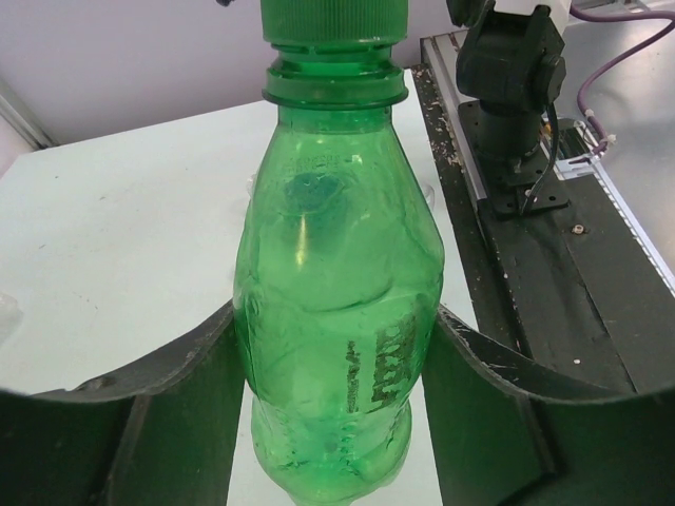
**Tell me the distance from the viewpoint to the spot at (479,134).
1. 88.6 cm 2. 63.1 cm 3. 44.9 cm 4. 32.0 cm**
3

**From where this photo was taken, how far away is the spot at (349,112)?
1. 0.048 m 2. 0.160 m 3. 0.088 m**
3

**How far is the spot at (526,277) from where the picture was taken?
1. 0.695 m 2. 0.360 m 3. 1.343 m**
2

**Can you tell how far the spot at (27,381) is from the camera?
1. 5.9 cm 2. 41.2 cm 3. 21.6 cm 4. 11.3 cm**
2

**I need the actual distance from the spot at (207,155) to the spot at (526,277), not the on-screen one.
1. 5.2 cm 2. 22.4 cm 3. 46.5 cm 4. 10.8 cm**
3

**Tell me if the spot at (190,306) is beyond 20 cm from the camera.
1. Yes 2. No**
1

